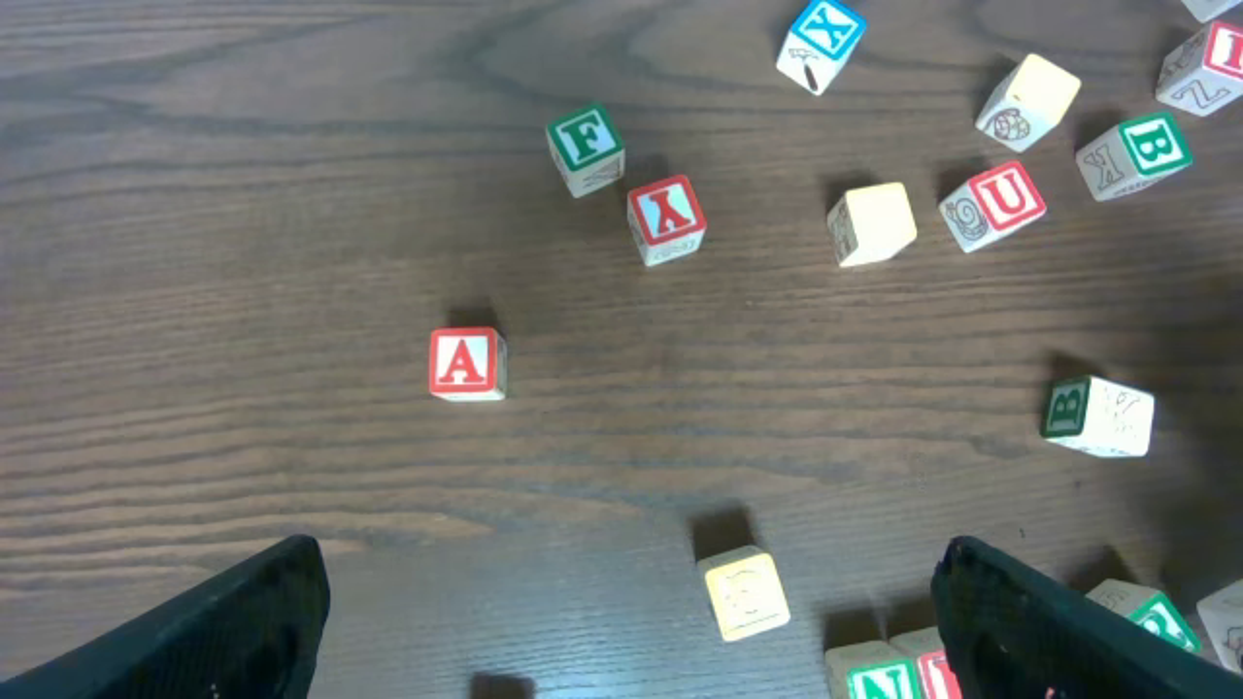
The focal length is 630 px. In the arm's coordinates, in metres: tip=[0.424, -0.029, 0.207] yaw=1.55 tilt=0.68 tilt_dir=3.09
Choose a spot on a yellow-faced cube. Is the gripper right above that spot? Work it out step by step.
Yellow-faced cube: pixel (740, 571)
Spot straight below the gripper: (609, 518)
Error right in the image: about 0.056 m
Error up in the image: about -0.022 m
Image right, in the arm's axes = (cos(yaw), sin(yaw)) = (cos(1.55), sin(1.55)) = (0.021, 1.000)
Image up, in the arm's axes = (-sin(yaw), cos(yaw)) = (-1.000, 0.021)
Move = error right * image right + error up * image up = 0.056 * (0.021, 1.000) + (-0.022) * (-1.000, 0.021) = (0.023, 0.056) m
Target = tip + move = (0.424, -0.029) + (0.023, 0.056) = (0.447, 0.027) m
Distance to move = sqrt(0.023^2 + 0.056^2) = 0.061 m
Lined up (within 0.02 m)? 0.061 >= 0.02, so no
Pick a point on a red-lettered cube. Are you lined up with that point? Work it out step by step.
Red-lettered cube: pixel (469, 371)
Spot straight below the gripper: (609, 518)
Error right in the image: about -0.065 m
Error up in the image: about 0.065 m
Image right, in the arm's axes = (cos(yaw), sin(yaw)) = (cos(1.55), sin(1.55)) = (0.021, 1.000)
Image up, in the arm's axes = (-sin(yaw), cos(yaw)) = (-1.000, 0.021)
Move = error right * image right + error up * image up = -0.065 * (0.021, 1.000) + 0.065 * (-1.000, 0.021) = (-0.066, -0.064) m
Target = tip + move = (0.424, -0.029) + (-0.066, -0.064) = (0.358, -0.093) m
Distance to move = sqrt((-0.066)^2 + (-0.064)^2) = 0.092 m
Lined up (within 0.02 m)? 0.092 >= 0.02, so no
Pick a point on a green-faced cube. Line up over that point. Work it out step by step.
Green-faced cube: pixel (1098, 416)
Spot straight below the gripper: (609, 518)
Error right in the image: about 0.222 m
Error up in the image: about 0.048 m
Image right, in the arm's axes = (cos(yaw), sin(yaw)) = (cos(1.55), sin(1.55)) = (0.021, 1.000)
Image up, in the arm's axes = (-sin(yaw), cos(yaw)) = (-1.000, 0.021)
Move = error right * image right + error up * image up = 0.222 * (0.021, 1.000) + 0.048 * (-1.000, 0.021) = (-0.043, 0.223) m
Target = tip + move = (0.424, -0.029) + (-0.043, 0.223) = (0.381, 0.194) m
Distance to move = sqrt((-0.043)^2 + 0.223^2) = 0.227 m
Lined up already (within 0.02 m)? 0.227 >= 0.02, so no
